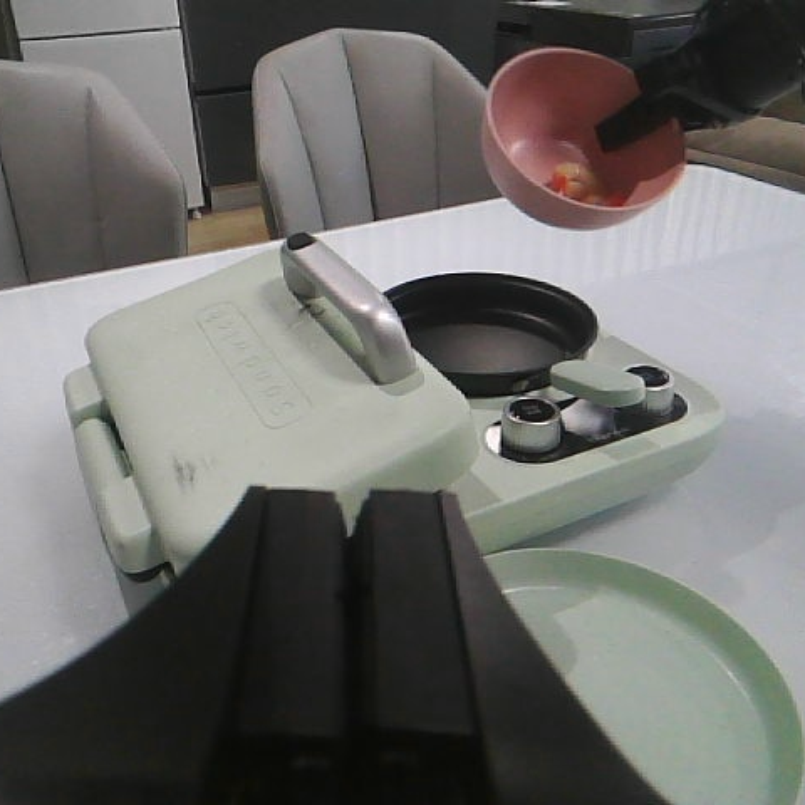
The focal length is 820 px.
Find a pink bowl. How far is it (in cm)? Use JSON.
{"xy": [547, 99], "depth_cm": 55.5}
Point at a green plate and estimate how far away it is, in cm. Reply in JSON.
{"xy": [675, 680], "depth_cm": 39.5}
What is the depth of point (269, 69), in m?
1.358
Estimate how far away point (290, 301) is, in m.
0.514
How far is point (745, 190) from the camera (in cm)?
105.3
